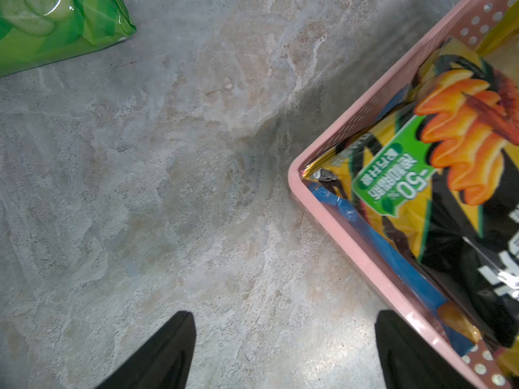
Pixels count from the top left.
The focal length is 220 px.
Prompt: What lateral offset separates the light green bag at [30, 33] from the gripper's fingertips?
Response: left by 0.239 meters

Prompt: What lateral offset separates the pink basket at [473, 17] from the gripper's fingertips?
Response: right by 0.219 meters

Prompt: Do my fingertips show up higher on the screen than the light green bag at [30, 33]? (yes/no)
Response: no

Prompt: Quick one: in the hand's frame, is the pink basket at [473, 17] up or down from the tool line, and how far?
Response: up by 0.149 meters

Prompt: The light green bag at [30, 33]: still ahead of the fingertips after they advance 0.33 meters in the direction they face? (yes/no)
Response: no

